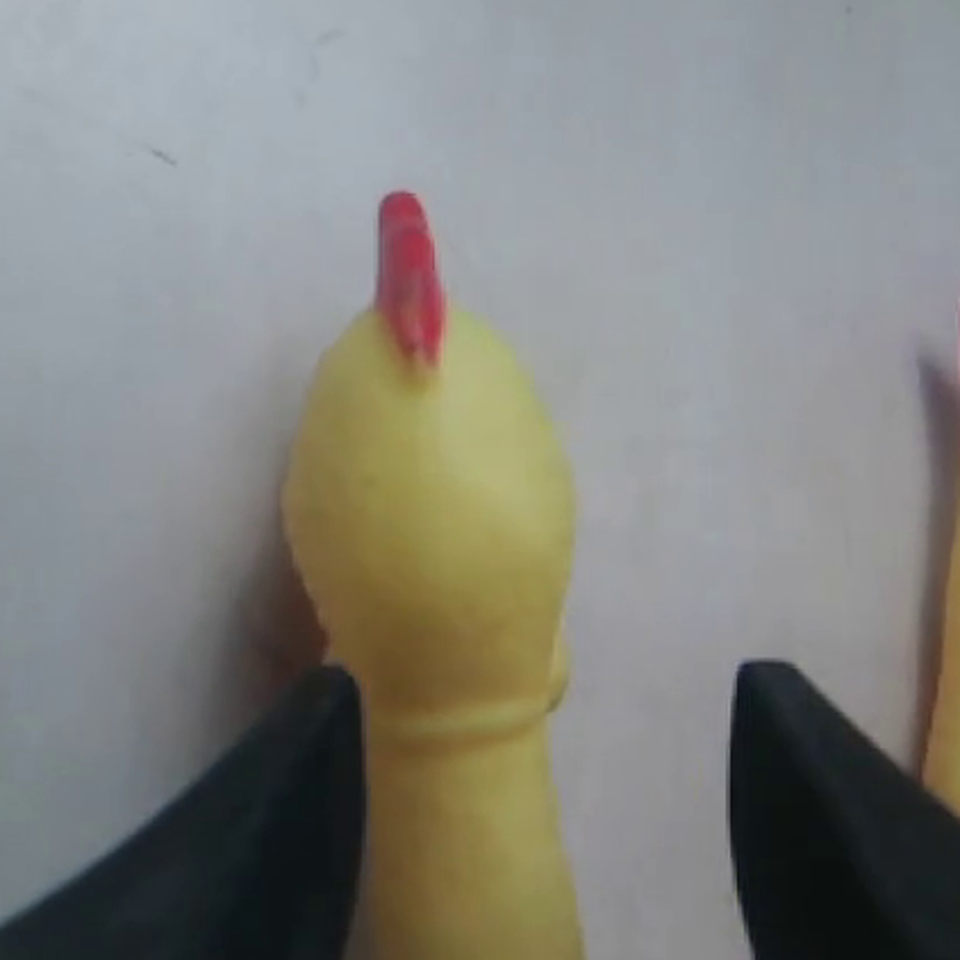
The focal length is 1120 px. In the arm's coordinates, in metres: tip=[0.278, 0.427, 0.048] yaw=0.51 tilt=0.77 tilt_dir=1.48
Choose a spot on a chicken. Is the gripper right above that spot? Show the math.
Chicken: pixel (431, 515)
Going straight down, the gripper lands at: (468, 742)
Gap right in the picture ≈ -0.010 m
Gap up in the picture ≈ 0.026 m
Picture right, in the arm's axes = (cos(yaw), sin(yaw)) = (cos(0.51), sin(0.51)) = (0.873, 0.488)
Picture up, in the arm's axes = (-sin(yaw), cos(yaw)) = (-0.488, 0.873)
Move = gap right × picture right + gap up × picture up = -0.010 × (0.873, 0.488) + 0.026 × (-0.488, 0.873) = (-0.021, 0.018) m
New position = tip + move = (0.278, 0.427) + (-0.021, 0.018) = (0.257, 0.445) m
Length of the move = √((-0.021)² + 0.018²) = 0.028 m
Lined up (within 0.02 m)? 0.028 ≥ 0.02, so no
